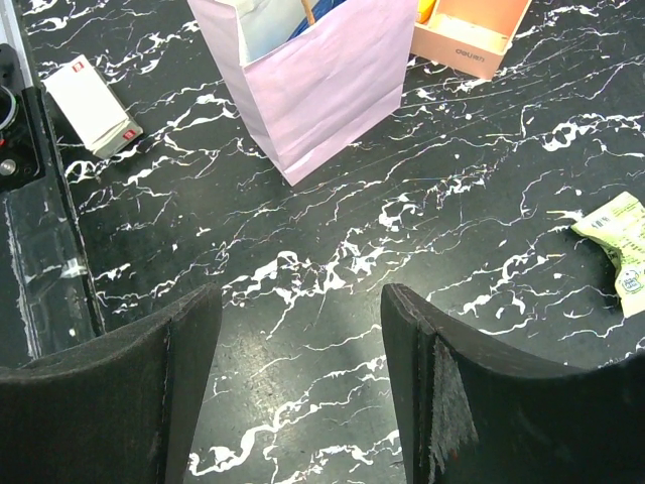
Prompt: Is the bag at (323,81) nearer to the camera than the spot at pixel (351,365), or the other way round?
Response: bag at (323,81)

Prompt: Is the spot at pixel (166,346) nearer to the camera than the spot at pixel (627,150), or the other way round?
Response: spot at pixel (166,346)

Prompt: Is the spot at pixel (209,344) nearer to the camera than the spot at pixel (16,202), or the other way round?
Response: spot at pixel (209,344)

